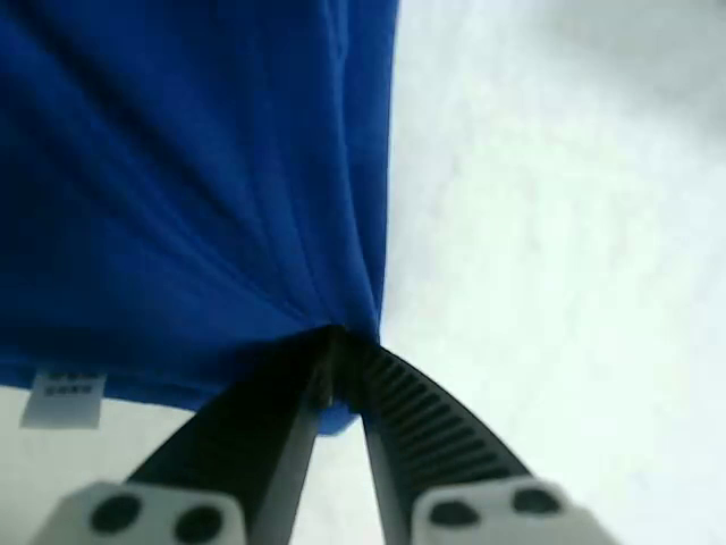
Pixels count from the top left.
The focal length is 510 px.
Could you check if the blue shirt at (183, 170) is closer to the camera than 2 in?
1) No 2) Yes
1
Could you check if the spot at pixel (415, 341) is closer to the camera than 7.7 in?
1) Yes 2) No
1
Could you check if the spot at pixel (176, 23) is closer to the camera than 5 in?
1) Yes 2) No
1
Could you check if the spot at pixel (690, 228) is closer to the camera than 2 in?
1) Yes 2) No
2
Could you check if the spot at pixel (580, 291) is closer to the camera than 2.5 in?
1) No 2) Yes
1
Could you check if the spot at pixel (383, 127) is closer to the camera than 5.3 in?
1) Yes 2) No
1
